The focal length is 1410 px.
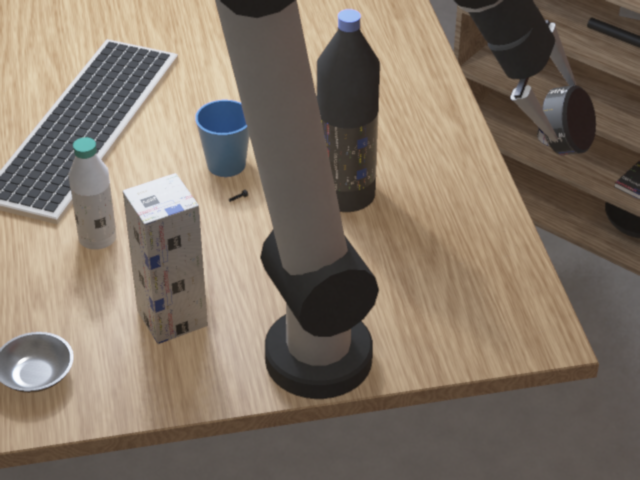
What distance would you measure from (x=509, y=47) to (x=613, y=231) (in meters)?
1.843

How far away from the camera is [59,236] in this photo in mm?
2015

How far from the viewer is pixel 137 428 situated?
1.754 m

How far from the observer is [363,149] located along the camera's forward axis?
1982 millimetres

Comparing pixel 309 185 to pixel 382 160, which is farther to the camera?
pixel 382 160

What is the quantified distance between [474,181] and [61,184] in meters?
0.613

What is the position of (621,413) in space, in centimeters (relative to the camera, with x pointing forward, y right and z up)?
(299.6, 64.1, -36.9)

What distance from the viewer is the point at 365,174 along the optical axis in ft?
6.618

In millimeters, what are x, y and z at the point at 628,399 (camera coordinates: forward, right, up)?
(3025, 663, -343)

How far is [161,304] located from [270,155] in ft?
1.187

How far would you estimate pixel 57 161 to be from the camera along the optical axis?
2.112 metres

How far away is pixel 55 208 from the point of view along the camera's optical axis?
6.673ft

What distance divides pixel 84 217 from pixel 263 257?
33.7 centimetres

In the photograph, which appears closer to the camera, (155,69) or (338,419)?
(155,69)

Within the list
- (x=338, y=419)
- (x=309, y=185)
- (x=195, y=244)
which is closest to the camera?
(x=309, y=185)

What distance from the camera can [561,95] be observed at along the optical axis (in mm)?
1727

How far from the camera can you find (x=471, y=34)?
329.6cm
